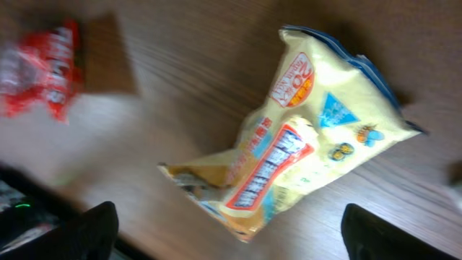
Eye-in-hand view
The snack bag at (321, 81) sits 5 inches from the gripper's fingertips.
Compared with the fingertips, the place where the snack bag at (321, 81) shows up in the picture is higher.
